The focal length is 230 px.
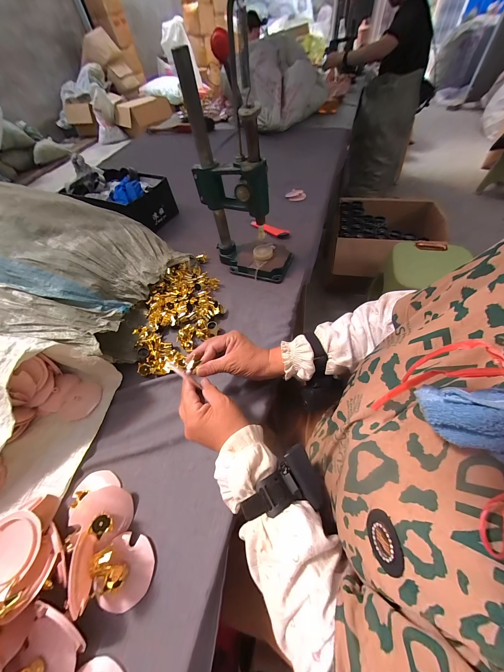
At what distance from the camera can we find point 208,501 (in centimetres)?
35.3

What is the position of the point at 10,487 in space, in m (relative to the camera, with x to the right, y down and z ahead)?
(-0.401, 0.251, 0.388)

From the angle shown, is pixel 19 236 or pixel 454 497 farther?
pixel 19 236

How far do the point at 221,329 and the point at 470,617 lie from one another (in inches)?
18.94

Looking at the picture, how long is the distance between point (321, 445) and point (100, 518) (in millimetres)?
332

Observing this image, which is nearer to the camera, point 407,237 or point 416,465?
point 416,465

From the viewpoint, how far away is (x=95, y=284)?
541mm

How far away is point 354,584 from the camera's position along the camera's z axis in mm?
214

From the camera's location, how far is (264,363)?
1.239 feet

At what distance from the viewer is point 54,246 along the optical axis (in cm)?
56.8

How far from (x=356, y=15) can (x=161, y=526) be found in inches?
81.40

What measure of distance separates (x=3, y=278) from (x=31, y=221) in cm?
16.9

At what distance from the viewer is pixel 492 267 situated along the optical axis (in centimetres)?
21.4

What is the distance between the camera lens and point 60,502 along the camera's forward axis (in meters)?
0.37

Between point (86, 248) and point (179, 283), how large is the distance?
0.765 feet

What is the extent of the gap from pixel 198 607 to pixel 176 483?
0.458ft

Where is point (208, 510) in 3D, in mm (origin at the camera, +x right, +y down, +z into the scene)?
(-65, 260, 347)

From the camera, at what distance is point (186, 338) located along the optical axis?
0.53 m

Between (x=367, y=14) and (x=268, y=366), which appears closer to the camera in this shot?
(x=268, y=366)

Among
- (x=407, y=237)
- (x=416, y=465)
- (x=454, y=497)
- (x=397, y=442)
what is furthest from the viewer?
(x=407, y=237)

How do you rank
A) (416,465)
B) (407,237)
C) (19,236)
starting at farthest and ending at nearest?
(407,237) > (19,236) > (416,465)

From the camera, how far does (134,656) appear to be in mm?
270

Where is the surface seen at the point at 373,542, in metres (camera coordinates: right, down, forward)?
(0.099, 0.168, 0.190)
